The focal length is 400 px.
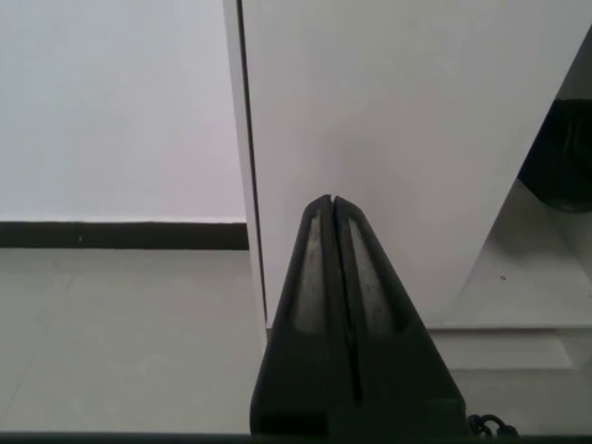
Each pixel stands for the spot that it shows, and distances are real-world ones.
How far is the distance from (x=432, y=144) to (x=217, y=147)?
16.16 inches

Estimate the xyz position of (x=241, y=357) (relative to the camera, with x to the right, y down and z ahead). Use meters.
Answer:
(-0.090, 0.220, 0.664)

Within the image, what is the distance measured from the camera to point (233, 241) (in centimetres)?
79.9

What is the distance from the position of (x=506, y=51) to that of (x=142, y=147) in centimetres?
55.5

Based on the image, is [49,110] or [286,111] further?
[49,110]

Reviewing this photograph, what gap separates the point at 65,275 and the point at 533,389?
33.19 inches

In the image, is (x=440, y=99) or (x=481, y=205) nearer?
(x=440, y=99)

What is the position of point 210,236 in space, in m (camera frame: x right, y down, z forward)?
(-0.166, 0.027, 0.792)

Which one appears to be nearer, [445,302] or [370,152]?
[370,152]

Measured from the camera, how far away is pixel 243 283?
765mm

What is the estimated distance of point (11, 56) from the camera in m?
0.578

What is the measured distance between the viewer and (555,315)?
566mm

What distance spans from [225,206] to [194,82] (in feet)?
0.776

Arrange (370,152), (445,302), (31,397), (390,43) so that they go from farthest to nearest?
1. (31,397)
2. (445,302)
3. (370,152)
4. (390,43)

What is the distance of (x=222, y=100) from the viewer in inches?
24.01

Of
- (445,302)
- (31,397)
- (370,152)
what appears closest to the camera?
(370,152)

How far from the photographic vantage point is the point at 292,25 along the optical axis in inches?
10.84

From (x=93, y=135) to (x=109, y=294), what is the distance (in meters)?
0.287

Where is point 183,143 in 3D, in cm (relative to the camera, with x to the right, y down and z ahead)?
(-18.3, -12.7, 66.6)

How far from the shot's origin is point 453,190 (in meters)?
0.380

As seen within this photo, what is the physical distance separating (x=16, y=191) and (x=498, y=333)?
2.886 ft

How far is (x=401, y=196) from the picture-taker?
383 millimetres

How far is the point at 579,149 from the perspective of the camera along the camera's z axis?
46.0 centimetres
